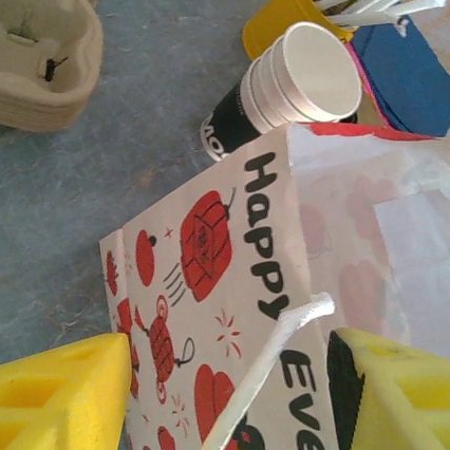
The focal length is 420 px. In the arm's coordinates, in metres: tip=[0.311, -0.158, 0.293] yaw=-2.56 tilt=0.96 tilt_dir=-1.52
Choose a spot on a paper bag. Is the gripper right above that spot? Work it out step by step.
Paper bag: pixel (292, 220)
Where the gripper would land: (17, 346)
Offset right in the image: about 0.047 m
Offset up in the image: about 0.044 m
Image right, in the arm's axes = (cos(yaw), sin(yaw)) = (cos(-2.56), sin(-2.56)) = (-0.836, -0.549)
Image up, in the arm's axes = (-sin(yaw), cos(yaw)) = (0.549, -0.836)
Move = offset right * image right + offset up * image up = 0.047 * (-0.836, -0.549) + 0.044 * (0.549, -0.836) = (-0.015, -0.063) m
New position = tip + move = (0.311, -0.158) + (-0.015, -0.063) = (0.296, -0.221) m
Length of the move = sqrt((-0.015)^2 + (-0.063)^2) = 0.065 m
Lined up (within 0.02 m)? 0.065 >= 0.02, so no
